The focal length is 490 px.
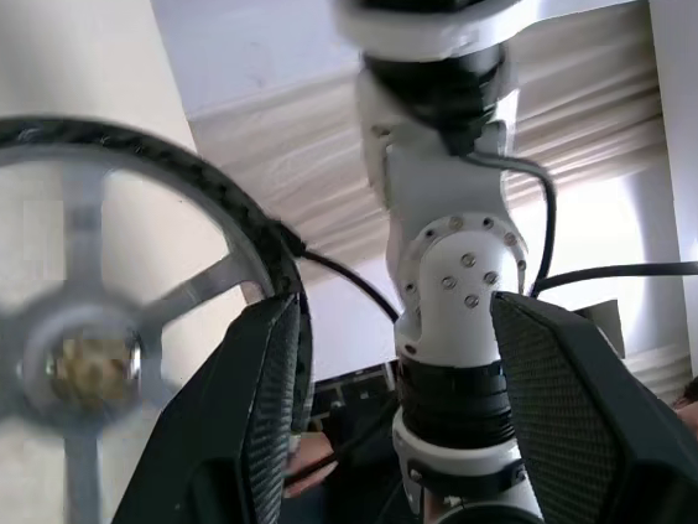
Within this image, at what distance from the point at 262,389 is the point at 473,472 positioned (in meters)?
0.164

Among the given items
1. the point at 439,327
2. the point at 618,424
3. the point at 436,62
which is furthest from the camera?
the point at 439,327

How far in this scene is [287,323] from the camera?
9.2 centimetres

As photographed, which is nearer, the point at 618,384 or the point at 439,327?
the point at 618,384

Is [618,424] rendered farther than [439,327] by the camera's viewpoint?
No

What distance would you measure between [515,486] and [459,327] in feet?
0.256

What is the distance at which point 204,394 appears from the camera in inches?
2.59

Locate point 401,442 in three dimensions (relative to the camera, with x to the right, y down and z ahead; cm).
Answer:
(2.4, 8.2, 22.1)

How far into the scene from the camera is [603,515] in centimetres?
6.1

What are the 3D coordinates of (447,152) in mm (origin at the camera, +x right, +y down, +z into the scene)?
(35, -38, 172)

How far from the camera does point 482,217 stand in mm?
183

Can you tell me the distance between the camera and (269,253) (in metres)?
0.158

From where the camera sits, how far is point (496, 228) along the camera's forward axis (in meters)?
0.184

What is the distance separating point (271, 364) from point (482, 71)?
120mm

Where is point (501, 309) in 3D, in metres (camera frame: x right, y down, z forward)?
(0.031, 0.010, 0.100)

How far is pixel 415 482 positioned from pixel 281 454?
0.533 feet

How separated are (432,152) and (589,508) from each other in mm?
132

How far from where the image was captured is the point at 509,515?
0.675 ft

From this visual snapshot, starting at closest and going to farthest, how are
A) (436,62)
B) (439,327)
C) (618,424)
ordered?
(618,424), (436,62), (439,327)

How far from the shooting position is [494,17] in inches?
5.13

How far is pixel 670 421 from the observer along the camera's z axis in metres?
0.062

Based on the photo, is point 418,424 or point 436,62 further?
point 418,424
